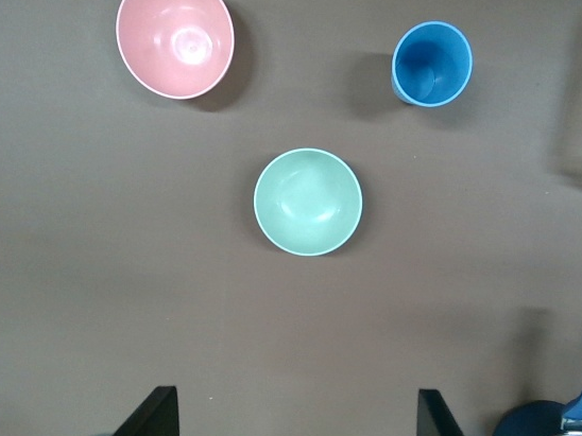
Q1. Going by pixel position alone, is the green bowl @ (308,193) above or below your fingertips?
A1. above

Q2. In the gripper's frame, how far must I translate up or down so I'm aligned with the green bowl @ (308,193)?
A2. up 0.088 metres

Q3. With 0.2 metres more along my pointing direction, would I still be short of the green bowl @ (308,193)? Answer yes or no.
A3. yes

